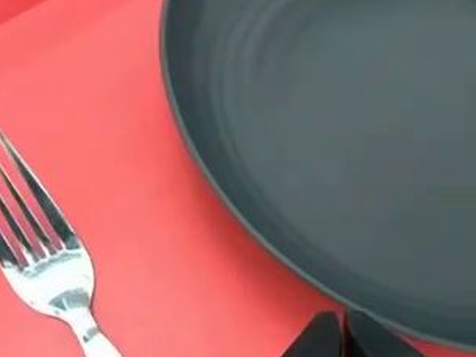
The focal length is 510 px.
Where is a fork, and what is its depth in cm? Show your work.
Pixel: (44, 261)
Endpoints: (29, 304), (93, 266)
Size in pixels = √((93 − 29)² + (304 − 266)²) = 74 px
Physical size ≈ 2.5 cm
Depth = focal length × physical size ÷ size in pixels = 510 × 2.5 ÷ 74 = 17.2 cm
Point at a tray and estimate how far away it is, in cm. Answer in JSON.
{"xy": [5, 42], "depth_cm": 21.2}
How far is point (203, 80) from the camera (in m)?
0.207
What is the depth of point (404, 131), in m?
0.229
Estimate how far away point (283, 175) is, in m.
0.205
